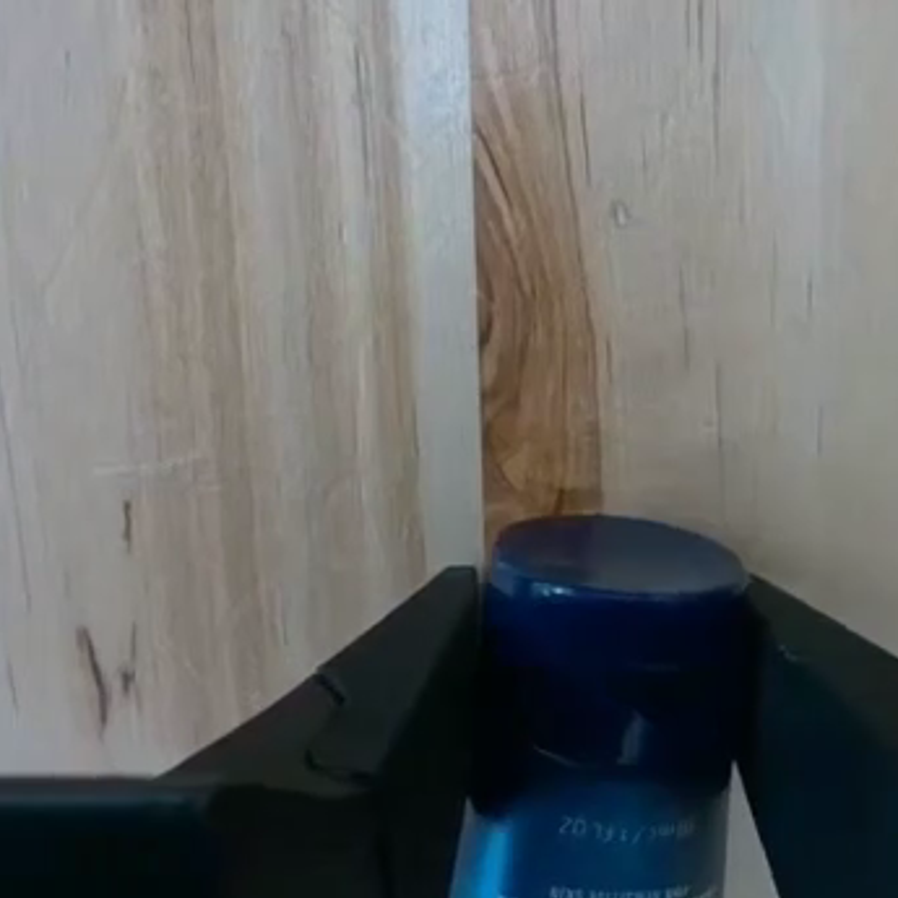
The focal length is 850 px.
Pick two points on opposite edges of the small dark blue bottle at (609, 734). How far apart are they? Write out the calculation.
True size: about 2.9 cm
Edge pixels: (479, 720), (735, 749)
Size in pixels = sqrt((735 - 479)^2 + (749 - 720)^2) = 258 px
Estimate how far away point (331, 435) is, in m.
0.11
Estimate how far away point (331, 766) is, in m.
0.06
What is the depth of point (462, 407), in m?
0.11
